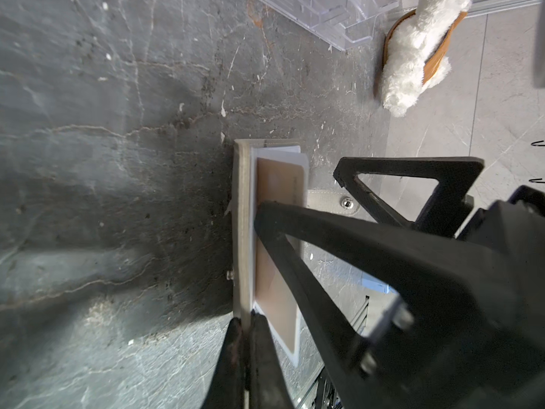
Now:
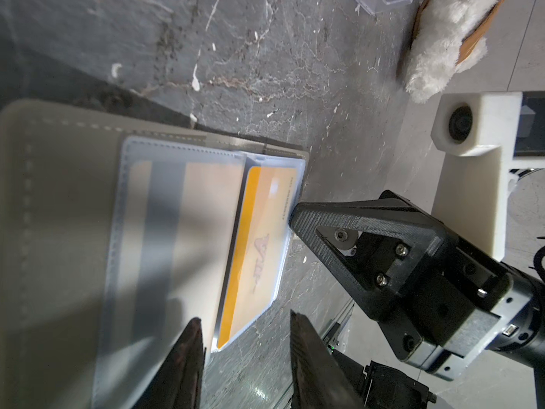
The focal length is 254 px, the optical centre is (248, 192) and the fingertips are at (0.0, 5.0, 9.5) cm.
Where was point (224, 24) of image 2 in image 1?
[238, 72]
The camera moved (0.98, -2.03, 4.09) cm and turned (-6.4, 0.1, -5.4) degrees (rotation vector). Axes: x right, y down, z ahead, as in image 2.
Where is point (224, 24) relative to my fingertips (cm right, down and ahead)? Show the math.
In image 1: (238, 72)
Lens distortion: small
Without the rotation = (238, 72) rotated by (6.4, -0.1, 5.4) degrees = (250, 35)
Shift in x = 250 − 224 = 26 px
Pixels from centre = 250 − 248 = 2 px
Depth = (focal length × move right − pixels from centre × move ahead) / shift = (254 × 0.98 − 2 × 4.09) / 26 = (248.92 − 8.18) / 26 = 240.74 / 26 = 9.3 cm
Right of the camera ≈ -0.9 cm
Down from the camera ≈ -5.7 cm
From the fingertips = (right, down, depth) − fingertips = (-0.9, -5.7, 9.3) − (0.0, 5.0, 9.5) = (-0.9, -10.7, -0.2) cm
Would the fingertips close on that exact spot? no
